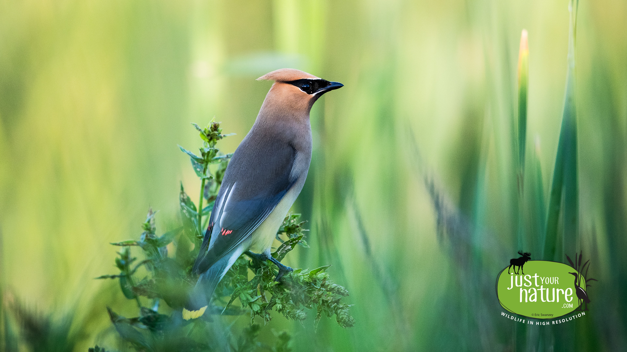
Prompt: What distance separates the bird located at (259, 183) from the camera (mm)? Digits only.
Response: 302

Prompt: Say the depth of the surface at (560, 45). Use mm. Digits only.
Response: 380

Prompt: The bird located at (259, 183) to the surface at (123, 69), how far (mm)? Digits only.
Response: 157

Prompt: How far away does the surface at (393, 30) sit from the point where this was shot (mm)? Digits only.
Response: 389

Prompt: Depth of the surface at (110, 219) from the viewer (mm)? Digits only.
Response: 352

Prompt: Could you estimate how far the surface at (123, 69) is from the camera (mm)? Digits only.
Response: 388

